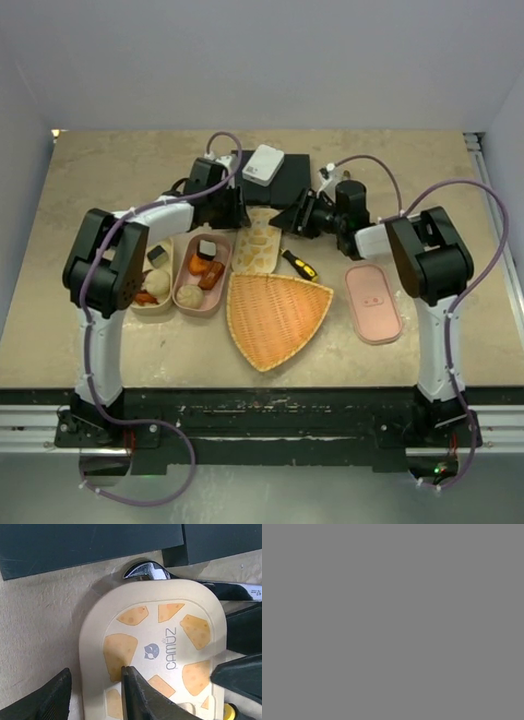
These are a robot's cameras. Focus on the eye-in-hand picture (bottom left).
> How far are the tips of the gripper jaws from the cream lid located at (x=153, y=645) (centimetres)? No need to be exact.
Looks like 4 centimetres.
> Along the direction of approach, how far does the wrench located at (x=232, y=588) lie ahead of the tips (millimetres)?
Something like 70 millimetres.
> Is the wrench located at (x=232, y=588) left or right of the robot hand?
From what I can see, right.
